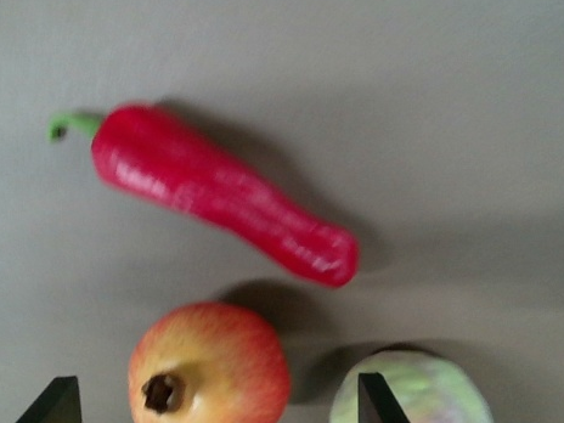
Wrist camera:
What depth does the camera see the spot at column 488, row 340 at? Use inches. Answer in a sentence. It's roughly 9.0 inches from the lens.
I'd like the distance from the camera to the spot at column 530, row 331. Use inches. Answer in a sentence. I'd estimate 8.7 inches.
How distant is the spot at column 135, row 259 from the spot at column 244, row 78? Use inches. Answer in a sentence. It's about 4.8 inches.
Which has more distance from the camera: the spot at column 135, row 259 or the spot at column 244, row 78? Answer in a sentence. The more distant is the spot at column 135, row 259.
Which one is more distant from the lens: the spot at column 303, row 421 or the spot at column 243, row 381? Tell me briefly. The spot at column 303, row 421, I'd say.
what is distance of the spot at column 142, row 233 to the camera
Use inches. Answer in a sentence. The camera is 10.1 inches from the spot at column 142, row 233.
